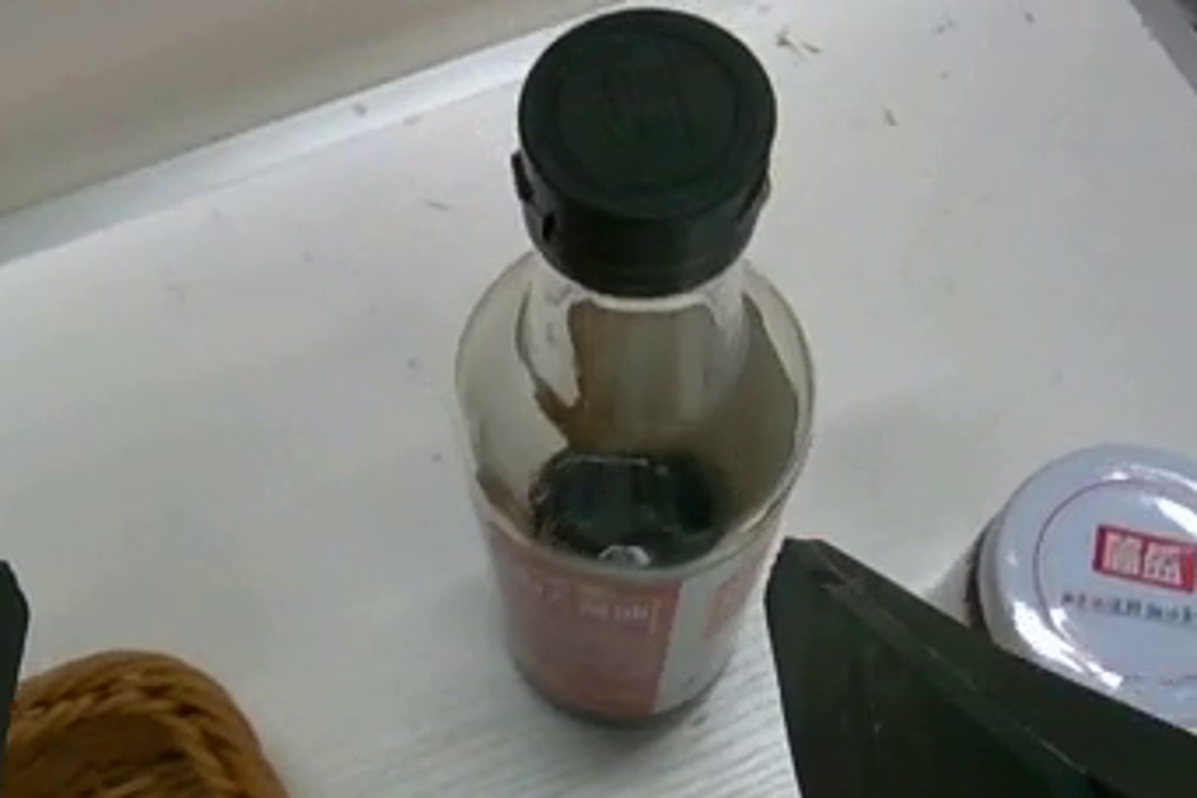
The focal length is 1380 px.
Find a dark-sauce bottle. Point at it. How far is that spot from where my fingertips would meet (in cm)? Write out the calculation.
Where the fingertips would meet: at (390, 583), depth ~ 14.9 cm
Dark-sauce bottle: at (638, 393), depth ~ 20.7 cm
Ahead = object depth - fingertip depth = 20.7 - 14.9 = 5.8 cm
Right of the fingertips ~ 3.5 cm
Down from the fingertips ~ -2.1 cm
Total distance = sqrt(ahead**2 + right**2 + down**2) = sqrt(5.8**2 + 3.5**2 + (-2.1)**2) = 7.1 cm
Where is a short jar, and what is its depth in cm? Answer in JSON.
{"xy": [1132, 579], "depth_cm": 28.8}
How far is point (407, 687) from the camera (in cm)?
39.1
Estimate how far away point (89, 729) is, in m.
0.345
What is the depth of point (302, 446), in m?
0.425
